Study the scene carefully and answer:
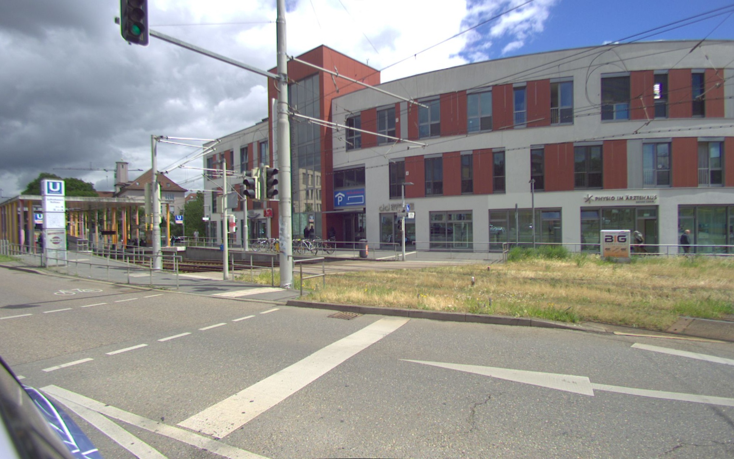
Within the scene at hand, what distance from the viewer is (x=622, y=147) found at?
75.1 feet

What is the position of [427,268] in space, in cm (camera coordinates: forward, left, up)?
(1537, -265, -158)

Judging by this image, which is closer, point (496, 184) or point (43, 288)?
point (43, 288)

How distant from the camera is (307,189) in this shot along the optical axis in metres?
33.1

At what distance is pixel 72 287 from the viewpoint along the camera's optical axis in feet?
38.4

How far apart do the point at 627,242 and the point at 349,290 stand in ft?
46.8

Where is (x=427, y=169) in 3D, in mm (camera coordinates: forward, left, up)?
(26890, -4632, 4030)

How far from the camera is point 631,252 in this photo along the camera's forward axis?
16776mm

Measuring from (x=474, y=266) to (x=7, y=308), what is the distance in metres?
14.4

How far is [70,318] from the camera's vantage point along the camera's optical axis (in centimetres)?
712

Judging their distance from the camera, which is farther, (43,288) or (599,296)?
(43,288)

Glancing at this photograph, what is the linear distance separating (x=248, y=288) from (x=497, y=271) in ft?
28.3

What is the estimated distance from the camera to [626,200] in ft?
75.0

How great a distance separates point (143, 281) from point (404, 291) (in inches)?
378

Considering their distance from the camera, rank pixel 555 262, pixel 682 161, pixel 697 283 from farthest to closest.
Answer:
pixel 682 161
pixel 555 262
pixel 697 283

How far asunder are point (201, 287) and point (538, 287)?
30.3 feet

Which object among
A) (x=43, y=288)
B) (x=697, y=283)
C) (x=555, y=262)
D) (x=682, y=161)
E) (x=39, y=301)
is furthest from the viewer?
(x=682, y=161)

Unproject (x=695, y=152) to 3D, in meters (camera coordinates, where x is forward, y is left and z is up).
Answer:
(22.40, -19.64, 4.30)

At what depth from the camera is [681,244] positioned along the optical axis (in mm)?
19736

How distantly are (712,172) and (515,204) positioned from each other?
37.2 ft

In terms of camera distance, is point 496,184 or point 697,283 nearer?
point 697,283

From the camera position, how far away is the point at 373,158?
29.1 m

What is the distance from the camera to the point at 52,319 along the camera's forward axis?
697cm
